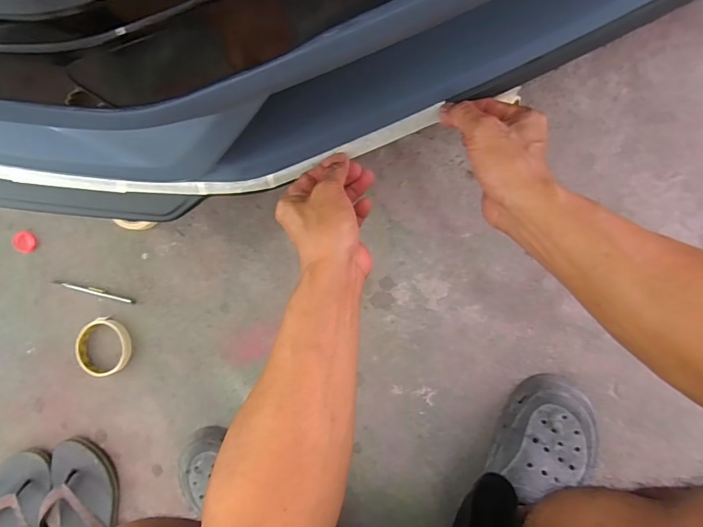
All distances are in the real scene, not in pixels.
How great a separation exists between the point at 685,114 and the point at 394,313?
453 mm

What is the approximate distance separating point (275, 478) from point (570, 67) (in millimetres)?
627

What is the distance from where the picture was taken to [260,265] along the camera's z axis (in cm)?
63.8

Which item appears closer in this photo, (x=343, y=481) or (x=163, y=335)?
(x=343, y=481)

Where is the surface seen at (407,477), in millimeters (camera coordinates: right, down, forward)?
(78, 303, 612)

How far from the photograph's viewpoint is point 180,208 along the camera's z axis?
0.45 m

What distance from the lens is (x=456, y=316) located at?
1.994ft

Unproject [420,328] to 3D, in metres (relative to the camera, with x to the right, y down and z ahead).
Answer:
(0.096, 0.092, 0.611)

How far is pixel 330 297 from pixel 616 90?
1.704 ft

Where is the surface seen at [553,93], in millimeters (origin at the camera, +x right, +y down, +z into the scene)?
(275, -233, 604)

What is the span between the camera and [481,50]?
40.5cm

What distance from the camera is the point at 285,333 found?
32.9 centimetres

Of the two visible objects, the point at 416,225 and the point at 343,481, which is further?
the point at 416,225

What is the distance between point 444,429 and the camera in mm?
604

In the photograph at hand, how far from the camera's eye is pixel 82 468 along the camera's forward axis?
25.50 inches

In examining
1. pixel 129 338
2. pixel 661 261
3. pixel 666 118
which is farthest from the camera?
pixel 129 338

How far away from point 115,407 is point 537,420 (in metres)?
0.60

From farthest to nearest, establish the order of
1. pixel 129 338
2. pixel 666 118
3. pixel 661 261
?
pixel 129 338, pixel 666 118, pixel 661 261

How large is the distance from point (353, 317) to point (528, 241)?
15.6 centimetres

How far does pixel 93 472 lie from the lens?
2.094ft

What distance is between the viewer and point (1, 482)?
64.9 centimetres

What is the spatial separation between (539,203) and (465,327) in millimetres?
314

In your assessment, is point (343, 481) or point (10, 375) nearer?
point (343, 481)
